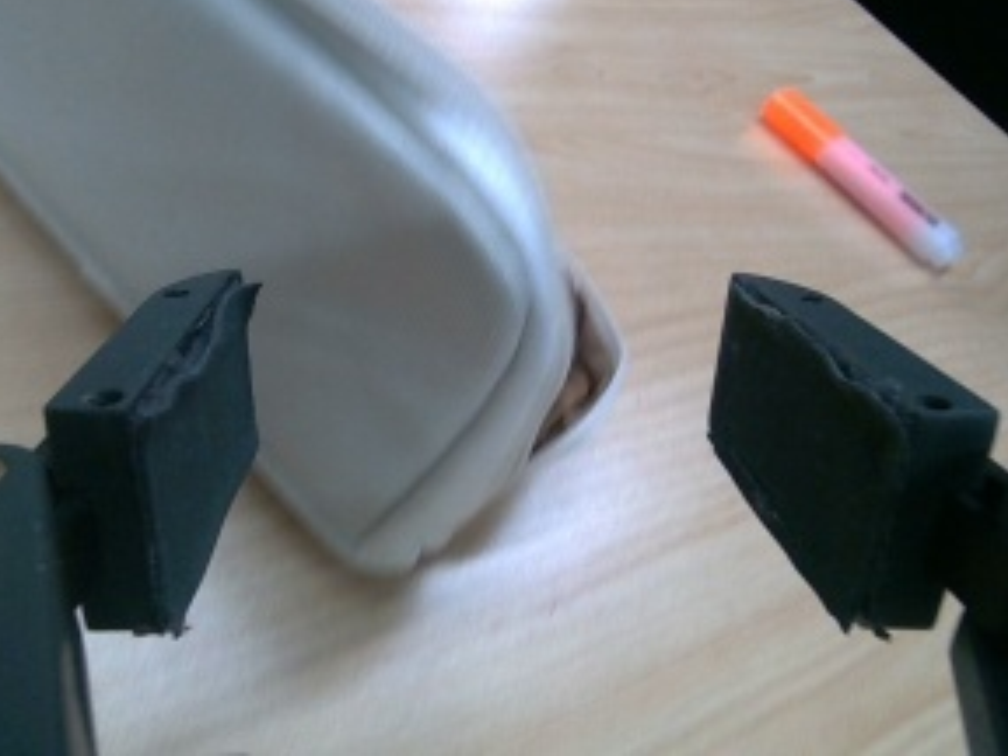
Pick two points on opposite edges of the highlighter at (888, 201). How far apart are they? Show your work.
True size ≈ 12.2 cm
Opposite edges: (770, 97), (953, 259)
Size in the image = sqrt((953 - 770)^2 + (259 - 97)^2) = 244 px
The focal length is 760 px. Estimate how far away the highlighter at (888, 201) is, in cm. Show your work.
Depth = focal length * true size / size in the image = 760 * 12.2 / 244 = 38.0 cm
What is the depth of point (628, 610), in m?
0.208
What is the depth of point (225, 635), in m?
0.174
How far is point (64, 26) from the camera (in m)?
0.181
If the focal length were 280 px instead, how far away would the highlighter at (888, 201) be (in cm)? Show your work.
Depth = focal length * true size / size in the image = 280 * 12.2 / 244 = 14.0 cm
